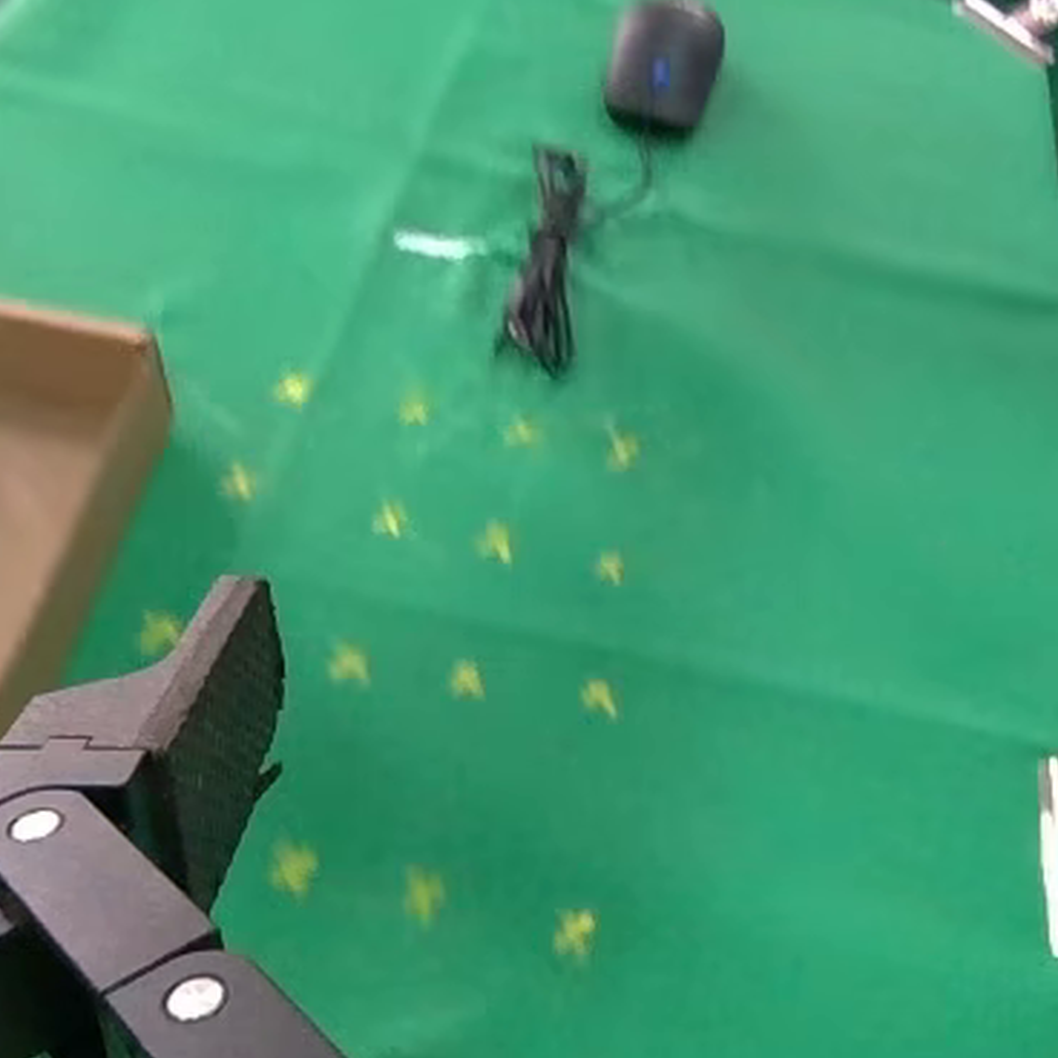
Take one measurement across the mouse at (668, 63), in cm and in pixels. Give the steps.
Real span ≈ 5.6 cm
Opposite edges: (612, 50), (716, 75)
Span in pixels = √((716 − 612)² + (75 − 50)²) = 107 px
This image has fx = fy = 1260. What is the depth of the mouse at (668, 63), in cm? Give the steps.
Distance = focal length × real span ÷ span in pixels = 1260 × 5.6 ÷ 107 = 65.9 cm
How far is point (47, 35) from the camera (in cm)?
65.5
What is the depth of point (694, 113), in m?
0.652
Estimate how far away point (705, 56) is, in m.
0.660
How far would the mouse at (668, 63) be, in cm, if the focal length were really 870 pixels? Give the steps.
Distance = focal length × real span ÷ span in pixels = 870 × 5.6 ÷ 107 = 45.5 cm
